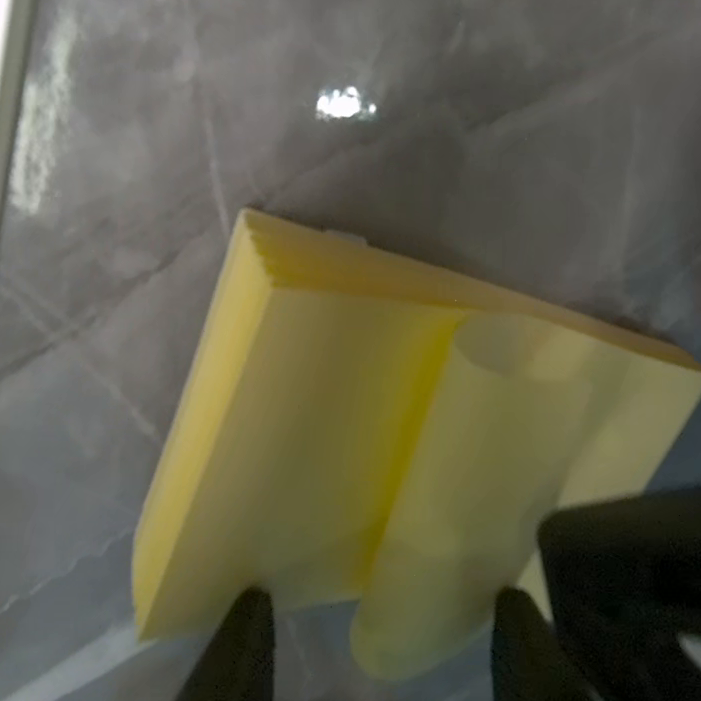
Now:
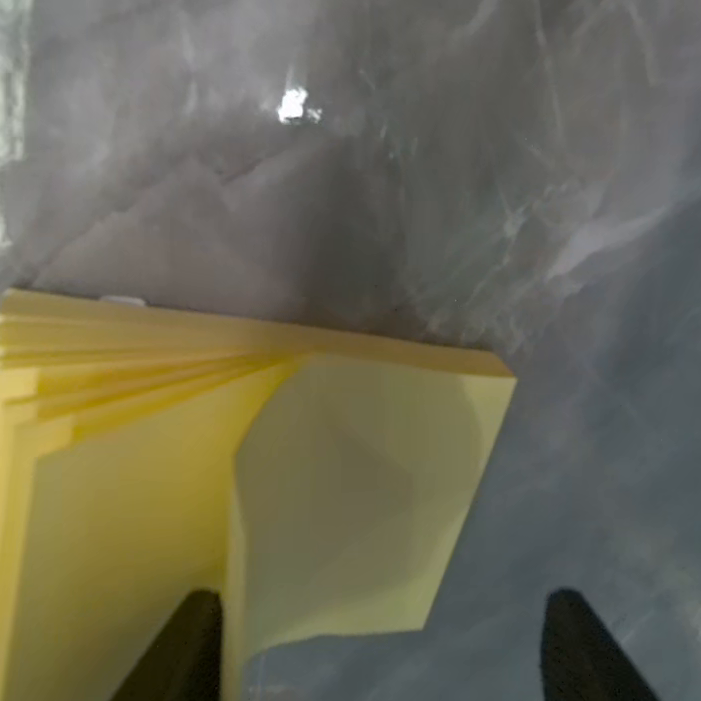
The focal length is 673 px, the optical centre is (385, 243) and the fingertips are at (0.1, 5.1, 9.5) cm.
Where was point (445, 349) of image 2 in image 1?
[634, 334]
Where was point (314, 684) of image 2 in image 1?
[431, 662]
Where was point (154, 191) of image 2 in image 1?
[400, 128]
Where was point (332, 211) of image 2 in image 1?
[562, 174]
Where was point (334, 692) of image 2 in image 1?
[447, 674]
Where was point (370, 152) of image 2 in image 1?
[611, 118]
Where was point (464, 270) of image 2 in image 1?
[671, 255]
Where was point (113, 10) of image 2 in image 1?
out of view
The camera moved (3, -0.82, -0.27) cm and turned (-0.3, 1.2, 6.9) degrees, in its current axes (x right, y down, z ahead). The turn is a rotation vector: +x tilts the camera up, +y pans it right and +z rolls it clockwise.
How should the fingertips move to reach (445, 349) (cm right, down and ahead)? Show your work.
In image 1: (634, 334)
Lens distortion: small
With the camera's turn undone = (634, 334) rotated by (0.3, -1.2, -6.9) degrees = (627, 300)
Parallax in x = 627 - 445 = 182 px
Pixels from centre = 627 - 385 = 242 px
Depth = (focal length * move right - pixels from centre * move ahead) / parallax = (673 * 3 - 242 * (-0.27)) / 182 = (2019 - (-65.34)) / 182 = 2084.34 / 182 = 11.5 cm
Right of the camera = (x - centre x) * depth / focal length = (445 - 385) * 11.5 / 673 = 1.0 cm
Down from the camera = (y - centre y) * depth / focal length = (349 - 243) * 11.5 / 673 = 1.8 cm
From the fingertips = (right, down, depth) - fingertips = (1.0, 1.8, 11.5) - (0.1, 5.1, 9.5) = (0.9, -3.3, 2.0) cm
Between the fingers? no
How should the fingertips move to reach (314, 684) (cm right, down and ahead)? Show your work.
In image 1: (431, 662)
Lens distortion: small
With the camera's turn undone = (431, 662) rotated by (0.3, -1.2, -6.9) degrees = (466, 649)
Parallax in x = 466 - 314 = 152 px
Pixels from centre = 466 - 385 = 81 px
Depth = (focal length * move right - pixels from centre * move ahead) / parallax = (673 * 3 - 81 * (-0.27)) / 152 = (2019 - (-21.87)) / 152 = 2040.87 / 152 = 13.4 cm
Right of the camera ~ -1.4 cm
Down from the camera ~ 8.2 cm
From the fingertips = (right, down, depth) - fingertips = (-1.4, 8.2, 13.4) - (0.1, 5.1, 9.5) = (-1.5, 3.1, 3.9) cm
Between the fingers? no
